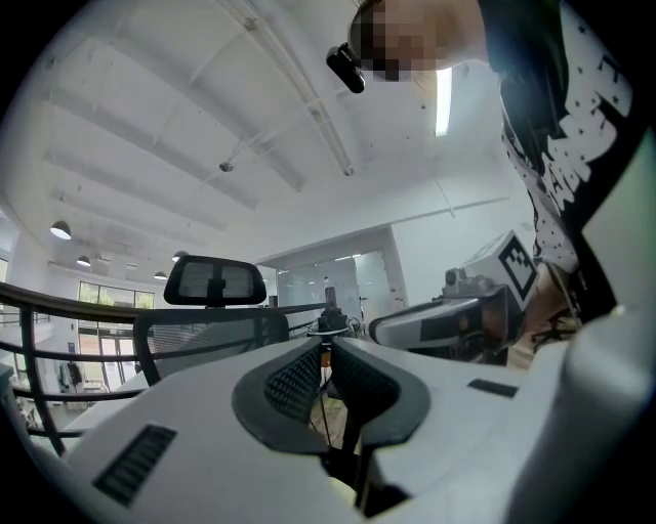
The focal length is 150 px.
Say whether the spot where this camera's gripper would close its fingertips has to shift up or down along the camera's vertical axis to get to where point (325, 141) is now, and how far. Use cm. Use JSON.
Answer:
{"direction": "up", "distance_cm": 191.3}

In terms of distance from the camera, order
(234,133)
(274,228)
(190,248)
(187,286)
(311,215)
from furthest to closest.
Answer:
(190,248)
(274,228)
(311,215)
(234,133)
(187,286)

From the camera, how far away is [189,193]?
2.80 metres

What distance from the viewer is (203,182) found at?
2560 millimetres

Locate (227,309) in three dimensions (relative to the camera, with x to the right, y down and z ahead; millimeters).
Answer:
(-357, 178, 491)

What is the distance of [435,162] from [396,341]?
338.0 cm

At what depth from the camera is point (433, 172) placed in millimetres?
2178

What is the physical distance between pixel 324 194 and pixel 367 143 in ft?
4.18

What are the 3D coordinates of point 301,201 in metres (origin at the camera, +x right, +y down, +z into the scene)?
(-0.519, -1.312, 3.247)

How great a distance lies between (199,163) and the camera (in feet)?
7.28

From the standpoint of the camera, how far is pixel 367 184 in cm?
266.4

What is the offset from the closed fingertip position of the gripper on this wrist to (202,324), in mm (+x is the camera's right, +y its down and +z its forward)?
(-410, 158, 294)

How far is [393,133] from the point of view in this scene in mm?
2027

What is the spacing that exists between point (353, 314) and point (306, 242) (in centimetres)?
270.2

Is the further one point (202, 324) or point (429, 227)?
point (429, 227)

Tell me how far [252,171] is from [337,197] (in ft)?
6.03

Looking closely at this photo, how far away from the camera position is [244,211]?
3.93 meters

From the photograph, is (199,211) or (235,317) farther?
(199,211)

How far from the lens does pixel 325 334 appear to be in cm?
84.2

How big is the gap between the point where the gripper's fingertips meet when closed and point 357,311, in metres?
4.60

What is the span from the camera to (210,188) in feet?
9.37

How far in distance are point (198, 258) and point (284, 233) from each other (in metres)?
2.94

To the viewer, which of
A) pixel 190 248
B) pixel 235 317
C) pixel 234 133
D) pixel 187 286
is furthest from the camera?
pixel 190 248

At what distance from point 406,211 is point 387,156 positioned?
1.22m

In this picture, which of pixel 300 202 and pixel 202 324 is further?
pixel 300 202

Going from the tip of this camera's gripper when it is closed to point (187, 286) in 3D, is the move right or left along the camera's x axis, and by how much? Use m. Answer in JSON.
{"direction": "left", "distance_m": 0.455}

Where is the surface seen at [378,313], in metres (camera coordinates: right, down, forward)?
(1.490, 1.494, 4.073)
